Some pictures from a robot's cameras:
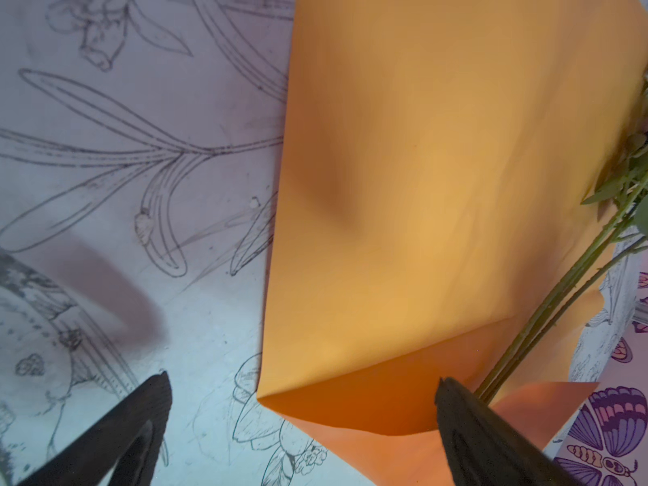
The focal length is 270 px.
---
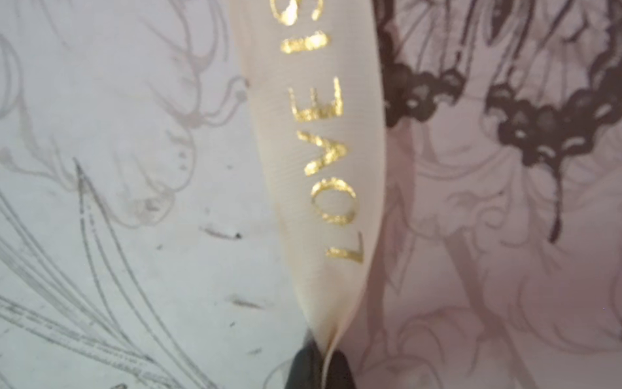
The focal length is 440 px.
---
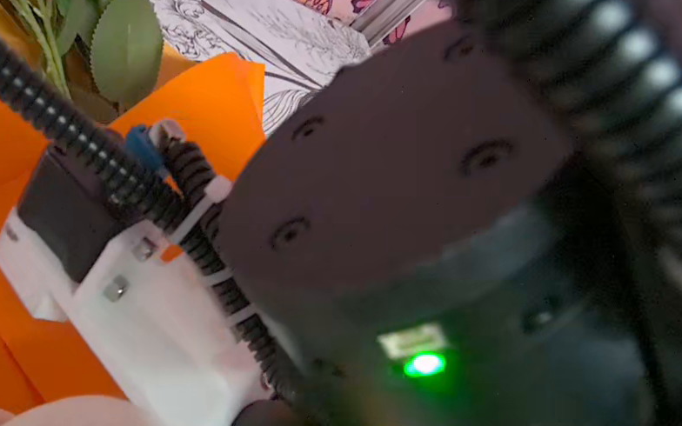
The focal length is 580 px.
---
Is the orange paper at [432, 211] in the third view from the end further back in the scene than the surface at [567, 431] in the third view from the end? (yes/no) no
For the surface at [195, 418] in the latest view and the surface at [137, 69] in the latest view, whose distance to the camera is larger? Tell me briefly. Looks like the surface at [137, 69] in the latest view.
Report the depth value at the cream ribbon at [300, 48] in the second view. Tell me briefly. I'd say 73 millimetres.
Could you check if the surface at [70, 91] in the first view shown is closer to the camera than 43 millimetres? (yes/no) no
